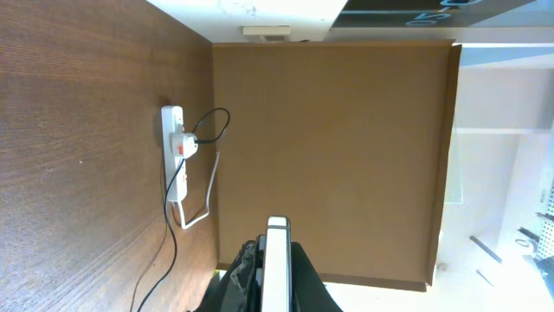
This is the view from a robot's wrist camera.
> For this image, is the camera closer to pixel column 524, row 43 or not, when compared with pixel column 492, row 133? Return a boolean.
true
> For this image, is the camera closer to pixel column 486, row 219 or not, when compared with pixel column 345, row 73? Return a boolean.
false
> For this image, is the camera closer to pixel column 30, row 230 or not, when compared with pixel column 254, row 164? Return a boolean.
true
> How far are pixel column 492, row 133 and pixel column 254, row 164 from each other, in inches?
~87.6 inches
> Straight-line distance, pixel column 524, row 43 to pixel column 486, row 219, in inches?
~92.0 inches
